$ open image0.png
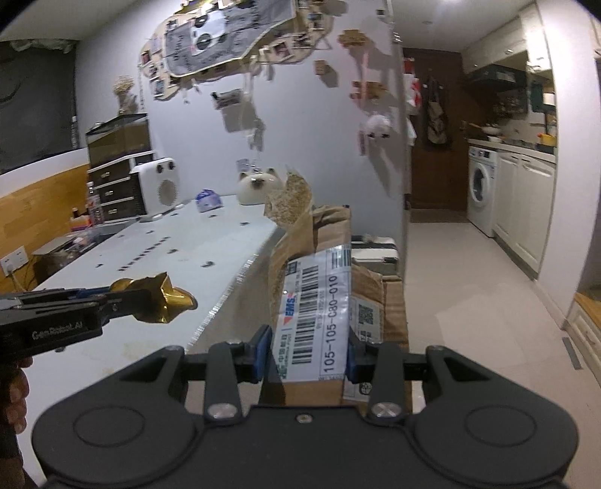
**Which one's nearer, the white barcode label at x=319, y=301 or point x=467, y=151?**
the white barcode label at x=319, y=301

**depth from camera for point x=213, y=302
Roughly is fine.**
44cm

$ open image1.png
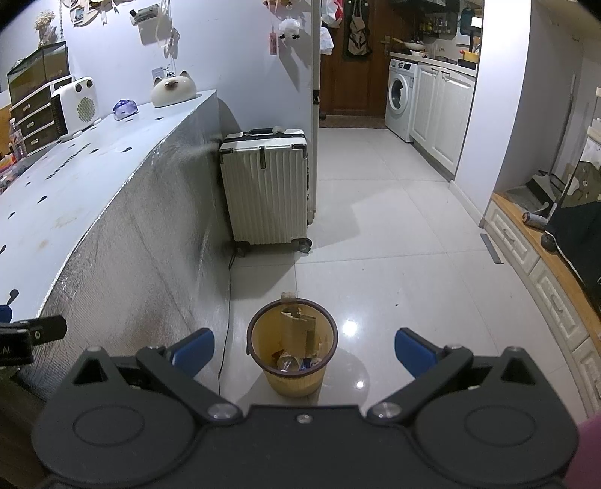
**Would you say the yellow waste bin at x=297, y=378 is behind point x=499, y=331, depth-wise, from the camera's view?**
no

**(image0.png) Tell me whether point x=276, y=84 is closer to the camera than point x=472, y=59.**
yes

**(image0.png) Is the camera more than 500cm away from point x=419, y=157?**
no

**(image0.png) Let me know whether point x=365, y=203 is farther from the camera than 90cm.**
yes

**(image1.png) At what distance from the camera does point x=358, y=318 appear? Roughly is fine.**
109cm

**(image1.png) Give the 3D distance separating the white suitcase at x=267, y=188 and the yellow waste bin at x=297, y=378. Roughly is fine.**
75cm

